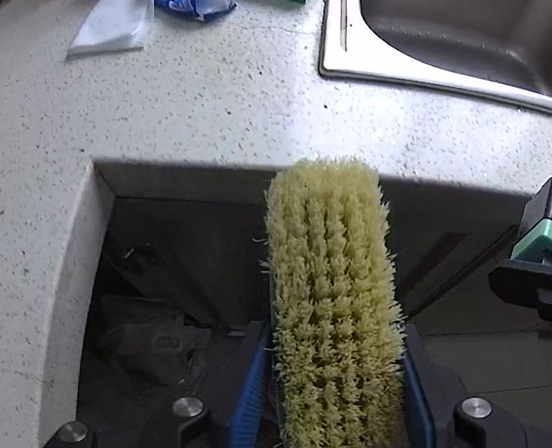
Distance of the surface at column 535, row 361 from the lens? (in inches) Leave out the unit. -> 35.0
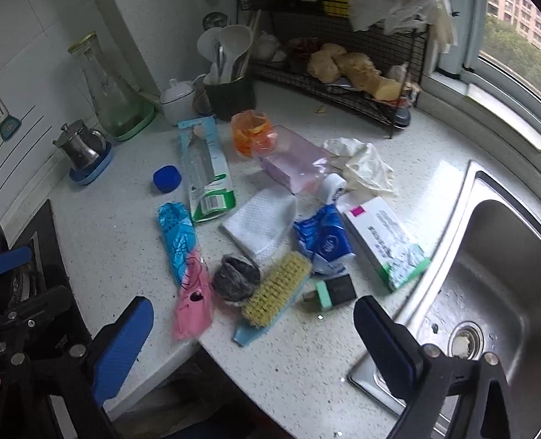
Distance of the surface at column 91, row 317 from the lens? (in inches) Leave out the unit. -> 10.5
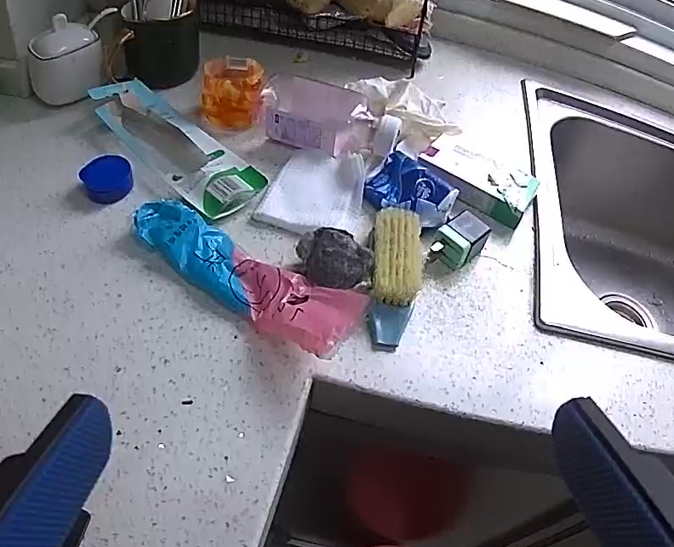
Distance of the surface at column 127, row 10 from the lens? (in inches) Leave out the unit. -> 18.9
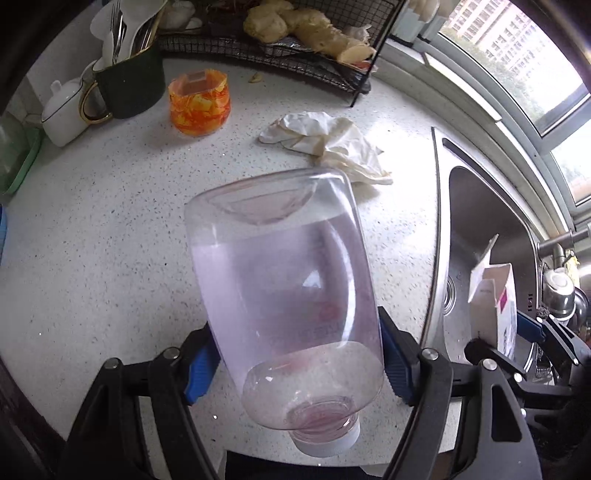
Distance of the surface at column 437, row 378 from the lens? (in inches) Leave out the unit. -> 2.2
